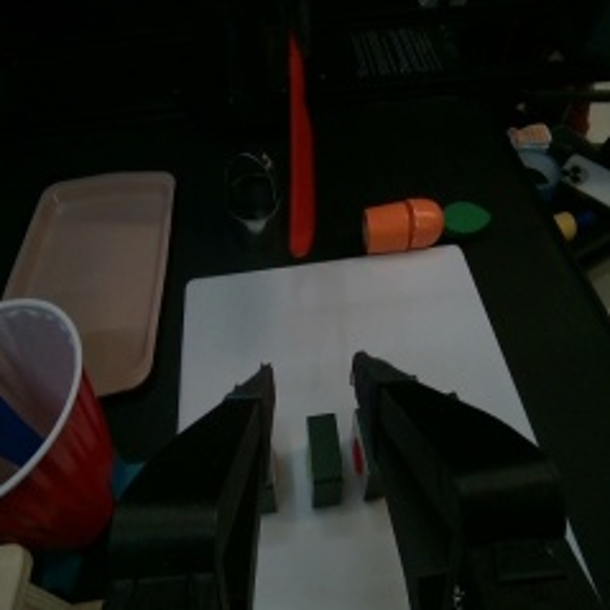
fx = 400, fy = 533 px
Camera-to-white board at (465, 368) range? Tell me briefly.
I'd say 0.307 metres.

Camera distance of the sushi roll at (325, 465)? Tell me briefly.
0.239 metres or so.

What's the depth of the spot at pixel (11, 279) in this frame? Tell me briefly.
Roughly 0.358 metres from the viewpoint.

